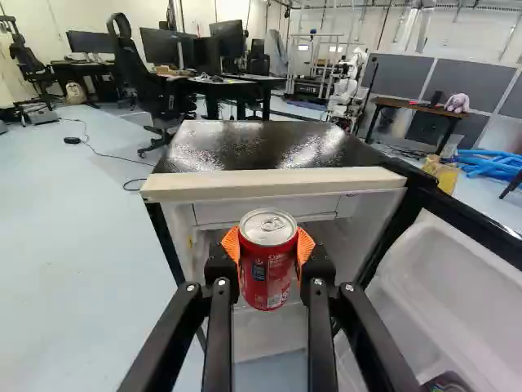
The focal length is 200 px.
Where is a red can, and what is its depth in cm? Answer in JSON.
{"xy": [267, 229], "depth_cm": 18.0}
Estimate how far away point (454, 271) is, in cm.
30.1
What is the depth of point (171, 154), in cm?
37.8
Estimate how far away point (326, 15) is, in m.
5.690
